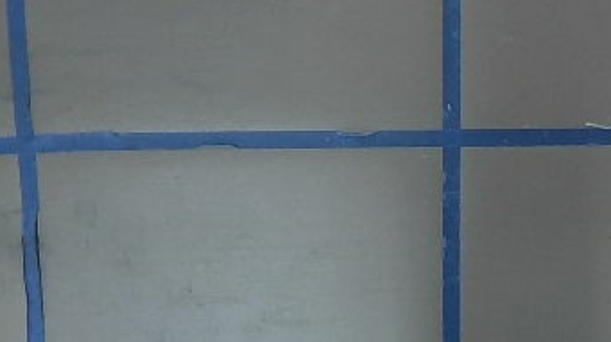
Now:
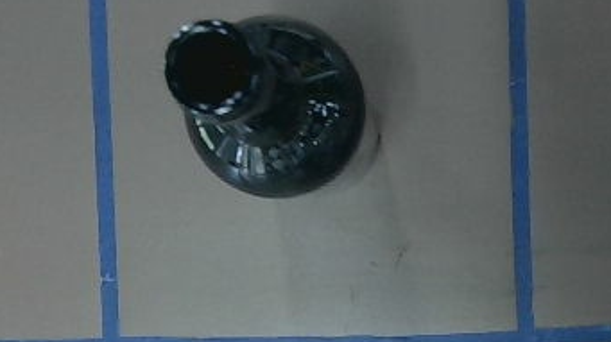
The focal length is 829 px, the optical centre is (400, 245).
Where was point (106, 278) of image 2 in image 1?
out of view
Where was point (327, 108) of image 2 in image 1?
out of view
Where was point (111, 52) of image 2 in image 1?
out of view
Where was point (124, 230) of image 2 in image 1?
out of view
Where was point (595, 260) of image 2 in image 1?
[93, 64]
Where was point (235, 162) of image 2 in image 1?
out of view
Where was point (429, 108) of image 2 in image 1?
out of view
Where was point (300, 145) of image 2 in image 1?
out of view
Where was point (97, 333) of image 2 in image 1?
out of view
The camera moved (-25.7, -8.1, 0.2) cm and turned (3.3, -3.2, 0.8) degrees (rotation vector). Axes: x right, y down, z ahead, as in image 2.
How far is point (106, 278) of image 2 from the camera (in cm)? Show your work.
In image 1: out of view, so can't triangulate
Depth by eye ≈ 48.1 cm
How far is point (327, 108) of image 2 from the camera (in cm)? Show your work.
In image 1: out of view, so can't triangulate
Depth by eye ≈ 31.0 cm
